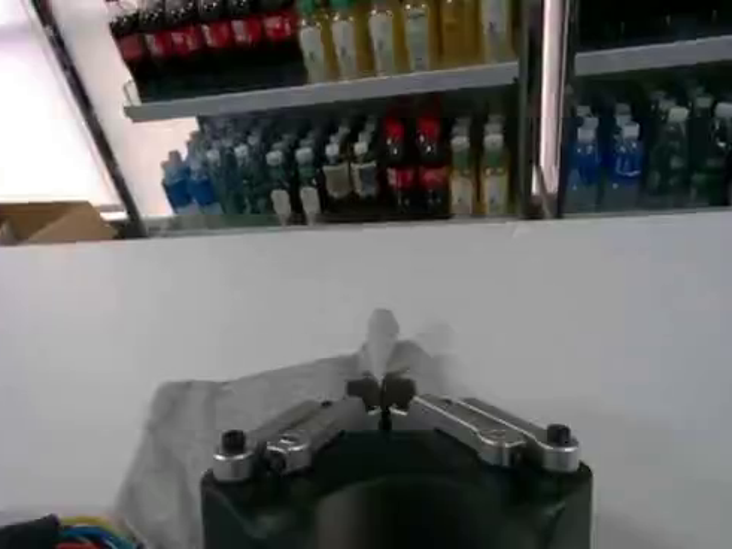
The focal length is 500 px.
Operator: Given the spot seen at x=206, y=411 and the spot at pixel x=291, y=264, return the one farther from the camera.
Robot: The spot at pixel x=291, y=264.
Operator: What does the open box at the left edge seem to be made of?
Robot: Brown cardboard.
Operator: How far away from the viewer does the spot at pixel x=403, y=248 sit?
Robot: 326 millimeters.
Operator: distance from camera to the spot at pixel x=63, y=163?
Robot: 2111 millimeters.
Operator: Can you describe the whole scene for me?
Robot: A two-fingered gripper reaches over a white surface, with its fingertips close together at a crumpled piece of fabric. Behind the surface are shelves lined with many drink bottles in different colours. Some colourful wires show at the lower left, and a box sits at the left edge.
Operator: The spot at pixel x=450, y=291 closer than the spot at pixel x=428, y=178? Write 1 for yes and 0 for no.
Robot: 1
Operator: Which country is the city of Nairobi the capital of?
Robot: Nairobi is the capital of Kenya.
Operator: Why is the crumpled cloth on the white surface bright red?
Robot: The crumpled cloth isn't red; it is grey.
